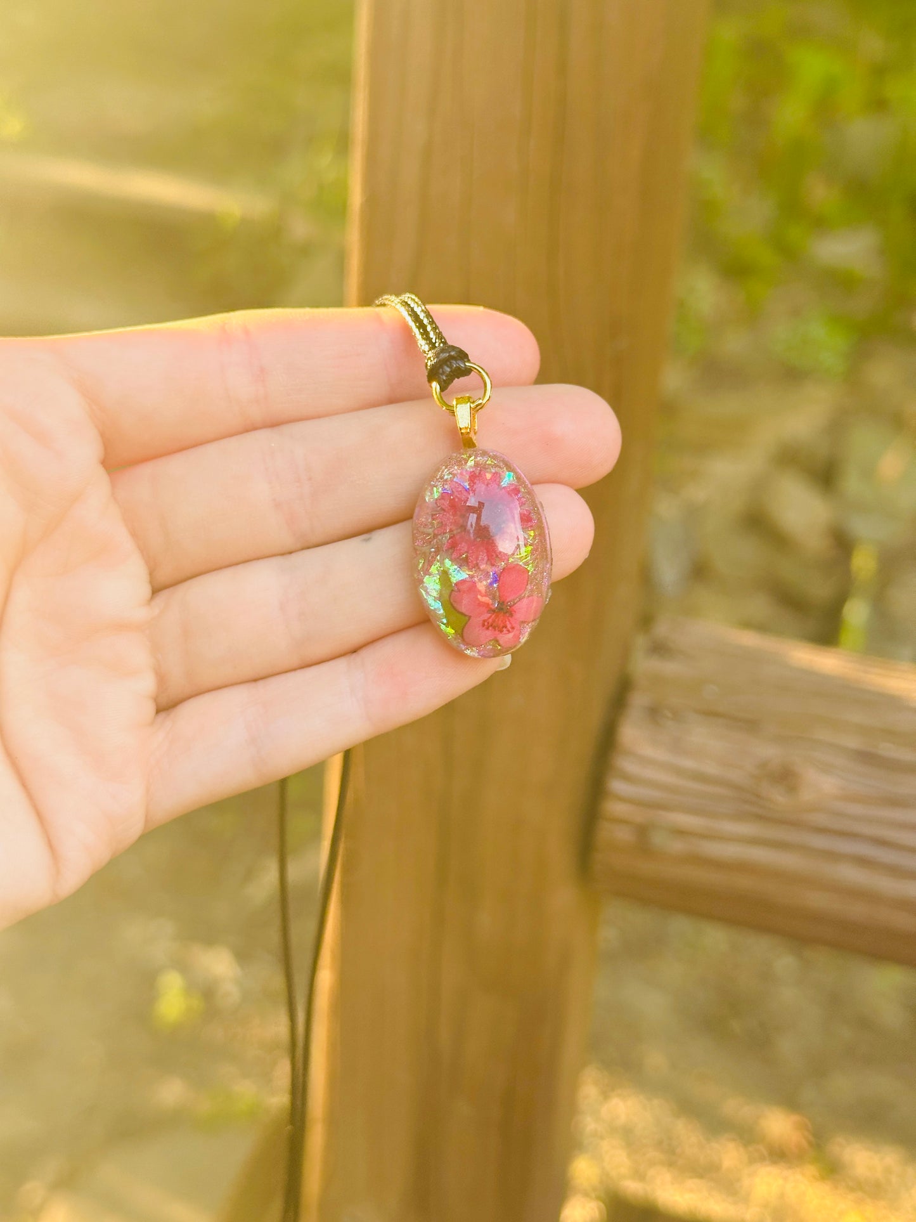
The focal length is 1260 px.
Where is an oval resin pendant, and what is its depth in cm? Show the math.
Pixel: (482, 553)
Opposite edges: (473, 449), (492, 656)
Span in pixels = √((492 - 473)² + (656 - 449)²) = 208 px
Actual span ≈ 3.0 cm
Depth = focal length × actual span / span in pixels = 1260 × 3.0 / 208 = 18.2 cm
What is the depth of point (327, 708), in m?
0.180
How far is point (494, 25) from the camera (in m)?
0.165
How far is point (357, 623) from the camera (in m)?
0.184
